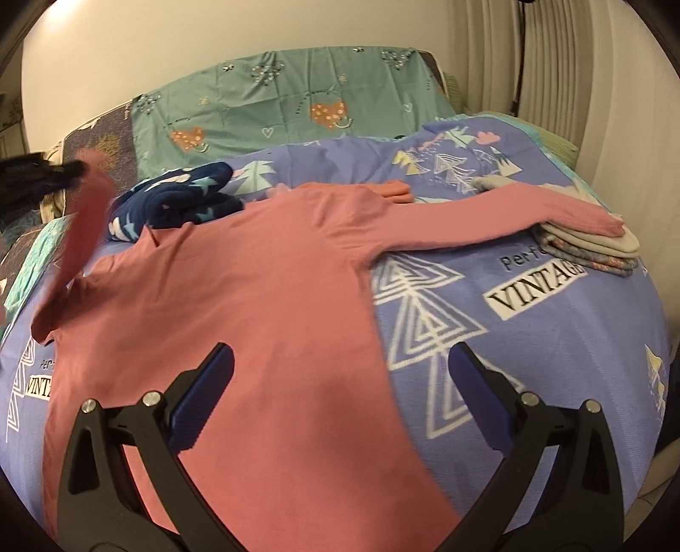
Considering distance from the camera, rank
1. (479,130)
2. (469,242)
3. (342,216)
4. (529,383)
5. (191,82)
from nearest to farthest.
(529,383), (469,242), (342,216), (479,130), (191,82)

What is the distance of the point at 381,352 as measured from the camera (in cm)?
19.1

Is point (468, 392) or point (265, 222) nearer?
point (468, 392)

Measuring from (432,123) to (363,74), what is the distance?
427 mm

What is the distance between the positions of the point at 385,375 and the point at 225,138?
1.040 metres

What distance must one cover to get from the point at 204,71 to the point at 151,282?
106.4 centimetres

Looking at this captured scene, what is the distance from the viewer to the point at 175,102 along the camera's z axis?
2.558 feet

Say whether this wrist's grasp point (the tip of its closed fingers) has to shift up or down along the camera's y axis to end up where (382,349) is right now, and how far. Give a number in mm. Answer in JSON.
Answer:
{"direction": "down", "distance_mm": 25}

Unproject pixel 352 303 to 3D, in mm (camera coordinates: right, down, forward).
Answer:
(10, 29, 224)

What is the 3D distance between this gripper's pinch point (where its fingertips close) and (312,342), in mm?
78

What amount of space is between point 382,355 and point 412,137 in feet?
2.545

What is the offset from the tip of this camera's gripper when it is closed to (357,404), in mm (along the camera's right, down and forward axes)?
(10, 55, 32)

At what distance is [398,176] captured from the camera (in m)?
0.603

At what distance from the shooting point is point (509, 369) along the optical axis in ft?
0.541

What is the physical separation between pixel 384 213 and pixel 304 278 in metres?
0.144

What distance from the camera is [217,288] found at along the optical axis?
25.1 centimetres

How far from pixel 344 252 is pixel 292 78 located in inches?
38.81

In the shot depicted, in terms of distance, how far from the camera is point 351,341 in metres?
0.199

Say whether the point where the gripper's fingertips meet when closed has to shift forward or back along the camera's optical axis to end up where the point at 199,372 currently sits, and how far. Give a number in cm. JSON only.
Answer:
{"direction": "back", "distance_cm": 4.6}

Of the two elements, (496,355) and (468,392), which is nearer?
(468,392)

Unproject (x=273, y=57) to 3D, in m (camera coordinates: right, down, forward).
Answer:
(-0.282, -0.894, 0.804)

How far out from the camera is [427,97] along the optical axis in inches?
35.46

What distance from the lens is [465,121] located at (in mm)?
666

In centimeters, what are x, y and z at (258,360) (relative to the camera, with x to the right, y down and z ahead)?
(-6.4, 7.1, 18.9)

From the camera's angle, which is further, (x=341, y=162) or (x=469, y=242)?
(x=341, y=162)

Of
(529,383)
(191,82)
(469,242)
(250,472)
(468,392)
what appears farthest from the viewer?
(191,82)

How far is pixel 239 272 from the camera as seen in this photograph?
0.879 feet
